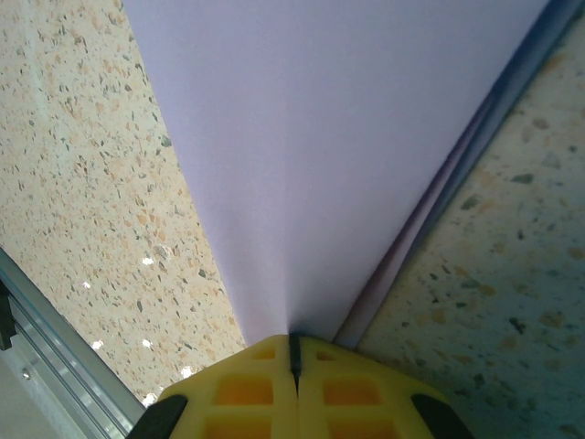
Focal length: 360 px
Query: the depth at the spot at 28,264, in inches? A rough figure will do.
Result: ~8 inches.
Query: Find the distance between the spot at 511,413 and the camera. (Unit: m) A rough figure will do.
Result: ~0.07 meters.
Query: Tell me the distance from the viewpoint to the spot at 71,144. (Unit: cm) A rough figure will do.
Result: ~13 centimeters.
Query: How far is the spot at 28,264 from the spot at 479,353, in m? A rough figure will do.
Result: ~0.24 meters.
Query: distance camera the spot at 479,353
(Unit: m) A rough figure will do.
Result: ~0.07 meters.
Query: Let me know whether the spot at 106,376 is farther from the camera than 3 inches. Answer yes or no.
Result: Yes.
